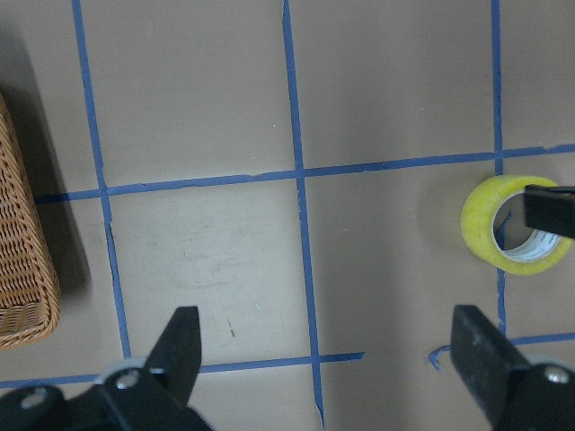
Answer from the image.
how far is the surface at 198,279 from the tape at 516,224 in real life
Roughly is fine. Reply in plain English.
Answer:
About 0.40 m, straight-line.
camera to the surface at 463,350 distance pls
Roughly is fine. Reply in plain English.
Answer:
Looks like 0.13 m.
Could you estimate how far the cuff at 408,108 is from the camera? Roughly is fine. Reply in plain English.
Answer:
I'd need a view that shows the cuff, and this one doesn't.
